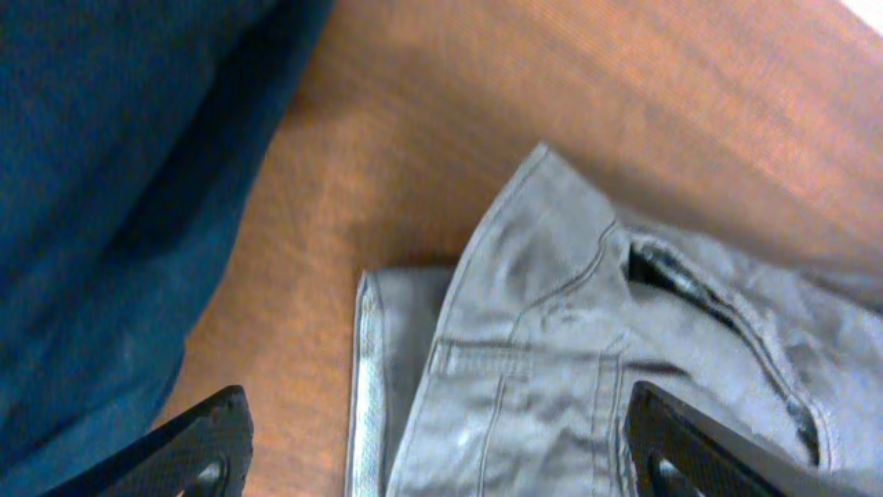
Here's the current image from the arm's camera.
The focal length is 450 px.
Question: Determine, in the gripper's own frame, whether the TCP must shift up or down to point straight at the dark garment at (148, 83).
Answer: Shift up.

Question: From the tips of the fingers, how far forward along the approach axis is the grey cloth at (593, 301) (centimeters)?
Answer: 7.2 cm in the pointing direction.

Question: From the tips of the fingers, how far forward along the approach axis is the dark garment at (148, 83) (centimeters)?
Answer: 7.0 cm in the pointing direction.

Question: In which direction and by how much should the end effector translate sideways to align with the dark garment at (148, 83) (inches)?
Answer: Probably 3.5 in to the left.

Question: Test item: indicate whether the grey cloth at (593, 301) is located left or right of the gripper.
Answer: Right, judging by the image.

